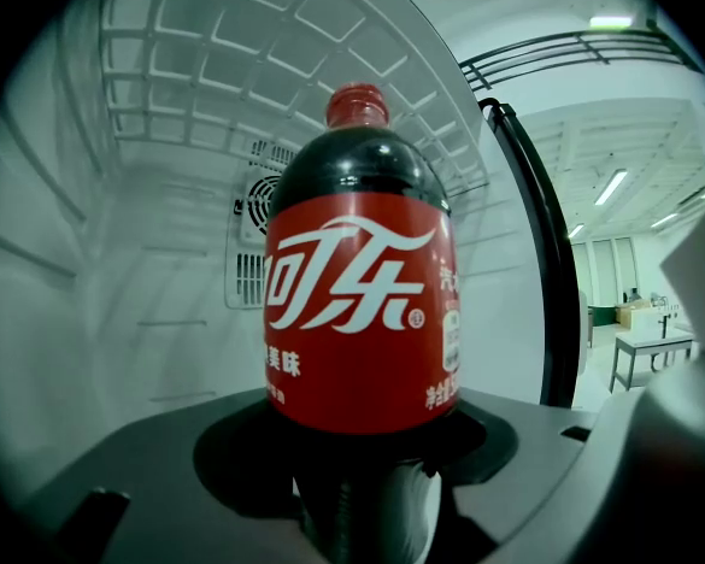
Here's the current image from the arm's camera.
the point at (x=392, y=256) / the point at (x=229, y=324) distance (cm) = 14.8
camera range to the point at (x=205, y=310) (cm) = 12.6
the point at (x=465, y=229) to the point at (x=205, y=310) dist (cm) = 30.5
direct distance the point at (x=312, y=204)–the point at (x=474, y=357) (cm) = 26.0
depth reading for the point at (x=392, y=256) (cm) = 6.2
